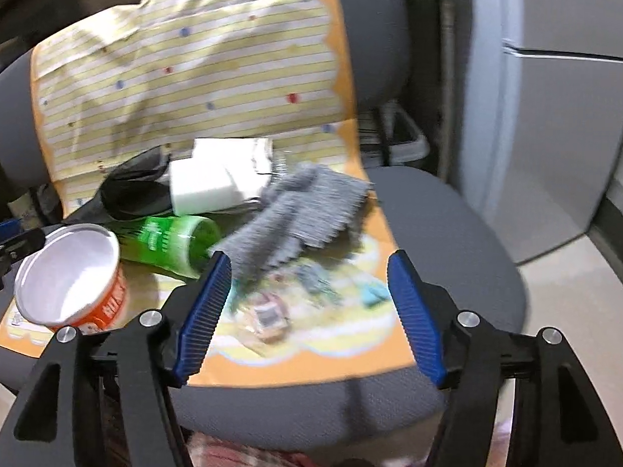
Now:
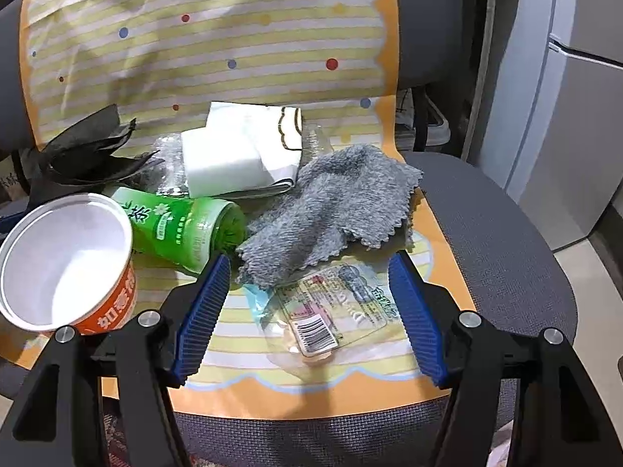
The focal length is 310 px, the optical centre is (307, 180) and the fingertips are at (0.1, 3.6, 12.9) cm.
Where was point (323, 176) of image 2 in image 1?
[286, 193]
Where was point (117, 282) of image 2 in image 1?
[109, 286]
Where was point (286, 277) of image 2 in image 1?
[249, 273]
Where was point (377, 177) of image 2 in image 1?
[322, 190]
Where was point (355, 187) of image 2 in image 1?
[306, 200]
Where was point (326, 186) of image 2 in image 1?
[287, 201]
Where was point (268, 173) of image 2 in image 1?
[240, 193]
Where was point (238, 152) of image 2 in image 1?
[215, 178]
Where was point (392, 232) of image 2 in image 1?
[334, 234]
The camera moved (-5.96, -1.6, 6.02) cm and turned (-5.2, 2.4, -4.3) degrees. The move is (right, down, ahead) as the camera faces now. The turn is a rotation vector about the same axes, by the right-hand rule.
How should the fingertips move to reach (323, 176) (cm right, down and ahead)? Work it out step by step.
Match in image 1: (286, 193)
Lens distortion: small
Without the rotation = (286, 193) rotated by (5.2, -2.4, 4.3) degrees = (273, 163)
Shift in x = 273 - 323 = -50 px
Pixels from centre = 273 - 307 = -34 px
Depth = (focal length · move right - pixels from centre · move ahead) / shift = (310 · (-5.96) - (-34) · 6.02) / (-50) = (-1847.6 - (-204.68)) / (-50) = -1642.92 / (-50) = 32.9 cm
Right of the camera = (x - centre x) · depth / focal length = (323 - 307) · 32.9 / 310 = 1.7 cm
Down from the camera = (y - centre y) · depth / focal length = (176 - 180) · 32.9 / 310 = -0.4 cm
From the fingertips = (right, down, depth) - fingertips = (1.7, -0.4, 32.9) - (0.1, 3.6, 12.9) = (1.6, -4.0, 20.0) cm
Would the fingertips close on that exact spot? no
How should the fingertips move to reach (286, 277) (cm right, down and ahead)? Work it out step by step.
Match in image 1: (249, 273)
Lens distortion: small
Without the rotation = (249, 273) rotated by (5.2, -2.4, 4.3) degrees = (231, 239)
Shift in x = 231 - 286 = -55 px
Pixels from centre = 231 - 307 = -76 px
Depth = (focal length · move right - pixels from centre · move ahead) / shift = (310 · (-5.96) - (-76) · 6.02) / (-55) = (-1847.6 - (-457.52)) / (-55) = -1390.08 / (-55) = 25.3 cm
Right of the camera ≈ -1.7 cm
Down from the camera ≈ 8.2 cm
From the fingertips = (right, down, depth) - fingertips = (-1.7, 8.2, 25.3) - (0.1, 3.6, 12.9) = (-1.8, 4.6, 12.4) cm
Would the fingertips close on that exact spot? no
